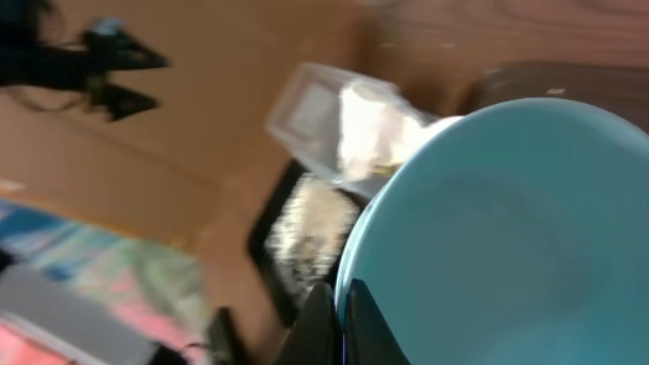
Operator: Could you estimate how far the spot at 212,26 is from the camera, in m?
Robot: 0.960 m
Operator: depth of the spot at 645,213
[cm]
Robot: 13.0 cm
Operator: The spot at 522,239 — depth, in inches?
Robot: 5.4 in
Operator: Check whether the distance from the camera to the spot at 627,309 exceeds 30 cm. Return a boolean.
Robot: false
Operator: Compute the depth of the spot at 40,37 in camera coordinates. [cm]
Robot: 52.2 cm
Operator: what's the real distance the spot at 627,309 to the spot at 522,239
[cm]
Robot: 4.1 cm
